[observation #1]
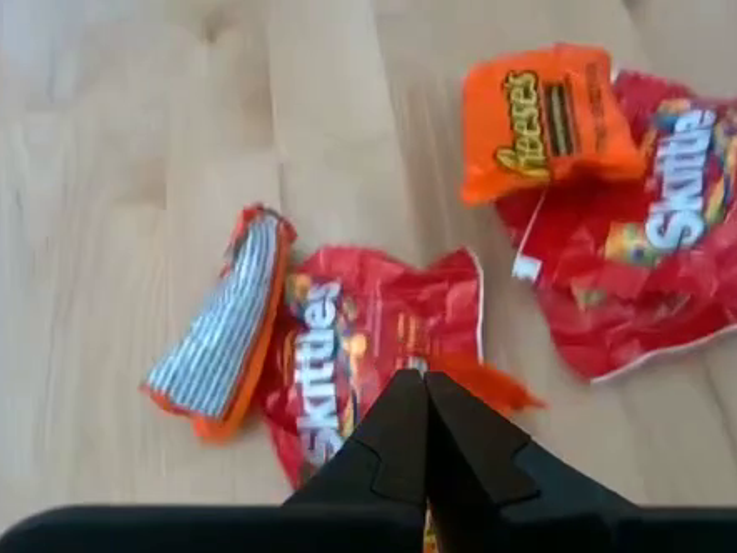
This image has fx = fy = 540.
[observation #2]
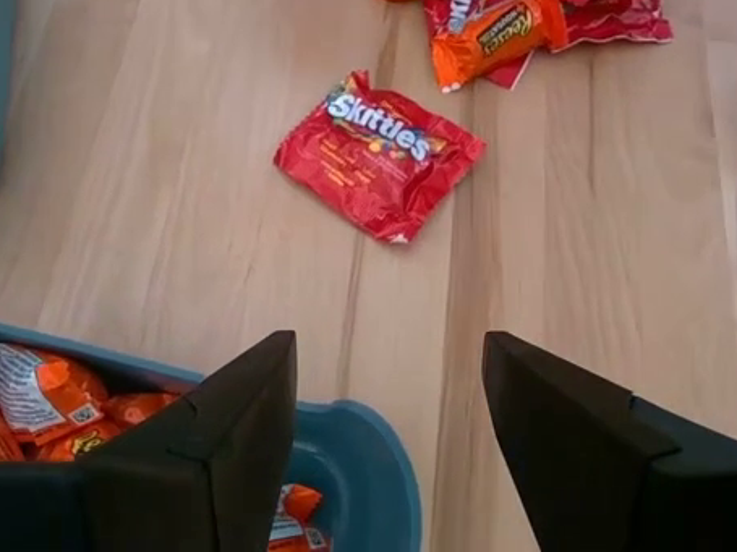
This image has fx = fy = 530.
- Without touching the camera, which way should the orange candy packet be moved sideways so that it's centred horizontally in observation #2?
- Right.
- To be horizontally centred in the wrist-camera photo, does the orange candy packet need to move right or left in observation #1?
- Left.
